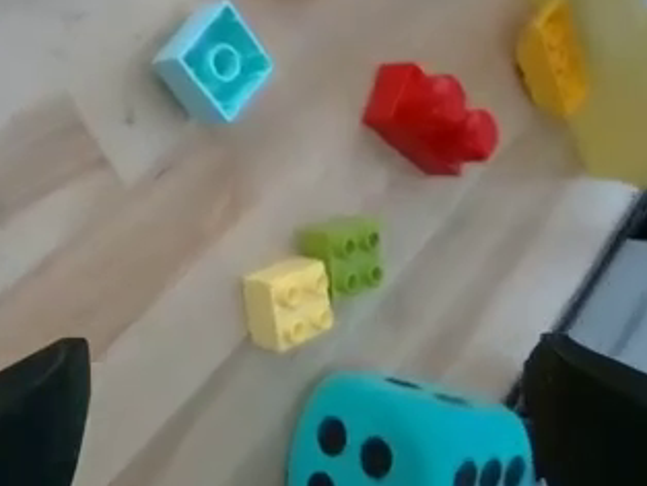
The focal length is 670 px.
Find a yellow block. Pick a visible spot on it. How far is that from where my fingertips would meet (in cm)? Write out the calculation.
Where the fingertips would meet: at (306, 362), depth: about 11.0 cm
Yellow block: at (287, 289), depth: about 27.6 cm
Ahead = object depth - fingertip depth = 27.6 - 11.0 = 16.6 cm
Right of the fingertips: about 0.7 cm
Down from the fingertips: about -0.1 cm
Total distance = sqrt(ahead^2 + right^2 + down^2) = sqrt(16.6^2 + 0.7^2 + (-0.1)^2) = 16.6 cm
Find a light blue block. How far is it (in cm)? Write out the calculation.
Position in the image: (213, 62)
Opposite edges: (181, 29), (251, 99)
Span in pixels = sqrt((251 - 181)^2 + (99 - 29)^2) = 99 px
True span: about 3.6 cm
Distance from the camera = focal length * true span / span in pixels = 670 * 3.6 / 99 = 24.4 cm
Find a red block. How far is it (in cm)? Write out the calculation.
Position in the image: (441, 132)
Opposite edges: (377, 75), (481, 160)
Span in pixels = sqrt((481 - 377)^2 + (160 - 75)^2) = 134 px
True span: about 6.6 cm
Distance from the camera = focal length * true span / span in pixels = 670 * 6.6 / 134 = 33.0 cm
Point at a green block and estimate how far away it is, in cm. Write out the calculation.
Position in the image: (343, 241)
Opposite edges: (336, 218), (345, 296)
Span in pixels = sqrt((345 - 336)^2 + (296 - 218)^2) = 79 px
True span: about 3.5 cm
Distance from the camera = focal length * true span / span in pixels = 670 * 3.5 / 79 = 29.7 cm
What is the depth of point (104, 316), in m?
0.250
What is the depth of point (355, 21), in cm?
31.4
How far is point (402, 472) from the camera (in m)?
0.263
